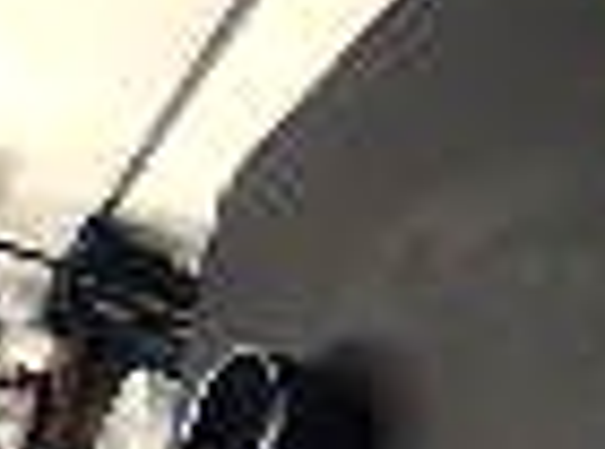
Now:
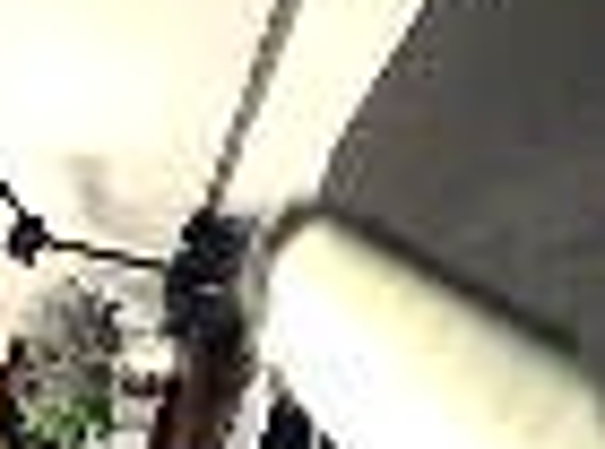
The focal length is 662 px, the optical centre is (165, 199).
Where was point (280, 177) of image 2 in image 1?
[196, 177]
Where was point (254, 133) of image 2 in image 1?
[174, 135]
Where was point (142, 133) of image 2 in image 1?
[62, 123]
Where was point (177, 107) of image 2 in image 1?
[101, 100]
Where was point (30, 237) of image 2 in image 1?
out of view
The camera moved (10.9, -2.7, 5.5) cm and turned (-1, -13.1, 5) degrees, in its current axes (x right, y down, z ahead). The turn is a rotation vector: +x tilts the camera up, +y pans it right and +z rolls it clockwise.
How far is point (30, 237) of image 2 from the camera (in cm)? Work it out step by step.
Same point in image 1: out of view, so can't triangulate
Depth ≈ 131.4 cm
